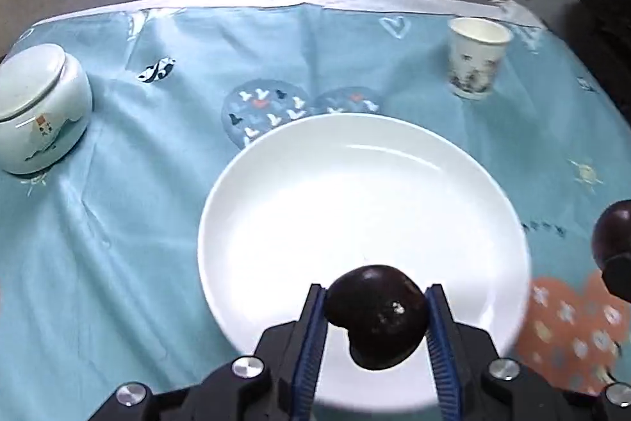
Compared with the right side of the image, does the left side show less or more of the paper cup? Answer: less
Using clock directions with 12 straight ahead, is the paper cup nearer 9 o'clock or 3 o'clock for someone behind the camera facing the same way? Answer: 3 o'clock
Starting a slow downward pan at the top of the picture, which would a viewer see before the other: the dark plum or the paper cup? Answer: the paper cup
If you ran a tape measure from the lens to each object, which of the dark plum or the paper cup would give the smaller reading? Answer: the dark plum
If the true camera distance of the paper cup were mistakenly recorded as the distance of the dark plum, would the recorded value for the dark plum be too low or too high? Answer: too high
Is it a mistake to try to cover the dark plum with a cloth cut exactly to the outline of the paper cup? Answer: no
